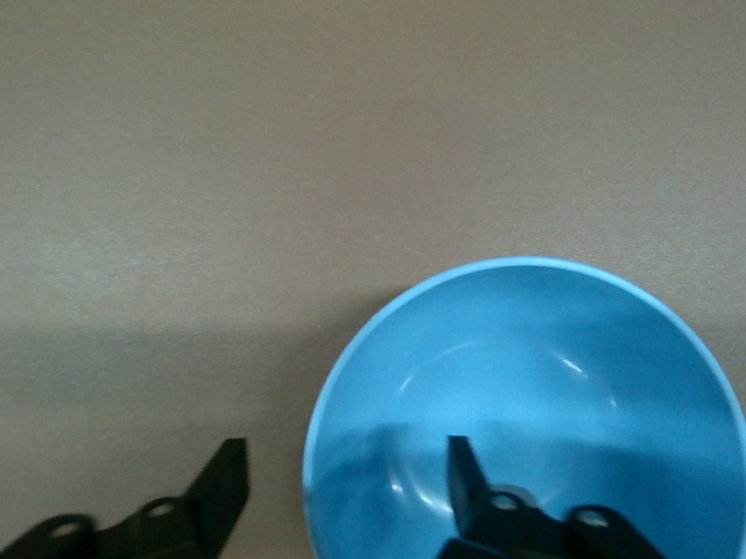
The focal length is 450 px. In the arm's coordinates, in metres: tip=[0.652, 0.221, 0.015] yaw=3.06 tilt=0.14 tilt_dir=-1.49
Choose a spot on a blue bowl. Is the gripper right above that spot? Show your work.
Blue bowl: pixel (584, 393)
Going straight down, the gripper lands at: (348, 455)
Gap right in the image ≈ 0.091 m
Gap up in the image ≈ 0.018 m
Image right, in the arm's axes = (cos(yaw), sin(yaw)) = (cos(3.06), sin(3.06)) = (-0.997, 0.082)
Image up, in the arm's axes = (-sin(yaw), cos(yaw)) = (-0.082, -0.997)
Move = gap right * image right + gap up * image up = 0.091 * (-0.997, 0.082) + 0.018 * (-0.082, -0.997) = (-0.092, -0.010) m
Target = tip + move = (0.652, 0.221) + (-0.092, -0.010) = (0.560, 0.211) m
Length of the move = sqrt((-0.092)^2 + (-0.010)^2) = 0.093 m
Lined up (within 0.02 m)? 0.093 >= 0.02, so no
